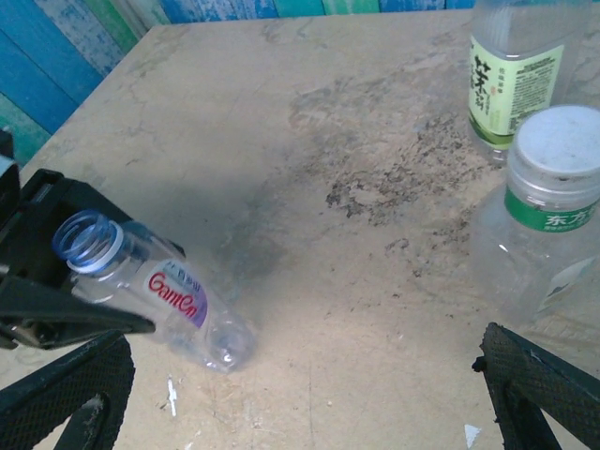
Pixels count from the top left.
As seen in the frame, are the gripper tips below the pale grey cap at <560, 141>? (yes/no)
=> yes
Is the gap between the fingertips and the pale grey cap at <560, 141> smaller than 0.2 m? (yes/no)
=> yes
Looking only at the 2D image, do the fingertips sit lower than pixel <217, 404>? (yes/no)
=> no
